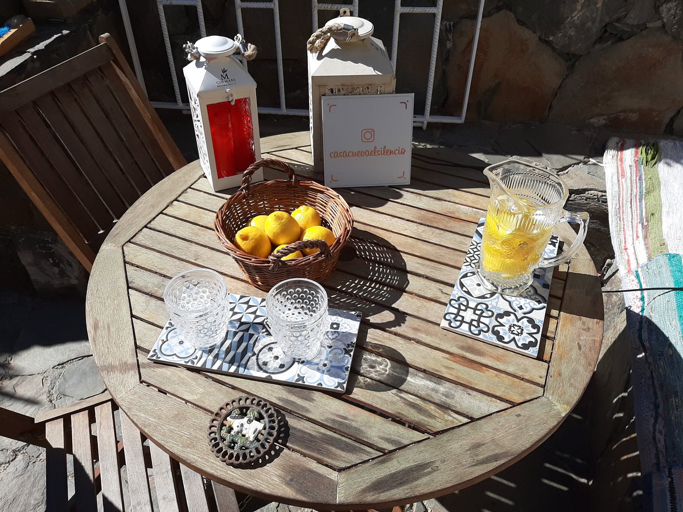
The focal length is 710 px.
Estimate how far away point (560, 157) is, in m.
1.873
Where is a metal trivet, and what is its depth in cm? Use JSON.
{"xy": [238, 448], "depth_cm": 90.9}
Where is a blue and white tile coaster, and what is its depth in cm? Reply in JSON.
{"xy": [264, 351], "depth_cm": 101.1}
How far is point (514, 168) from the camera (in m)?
1.127
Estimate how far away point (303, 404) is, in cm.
95.9
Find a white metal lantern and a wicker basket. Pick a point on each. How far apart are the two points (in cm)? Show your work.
White metal lantern: pixel (345, 70), depth ≈ 121.1 cm
Wicker basket: pixel (284, 202), depth ≈ 121.9 cm
Gap in the image plane ≈ 24.6 cm
Depth gap = 121.9 - 121.1 = 0.8 cm
Distance = √(gap in the image plane² + depth gap²) = √(24.6² + 0.8²) = 24.6 cm
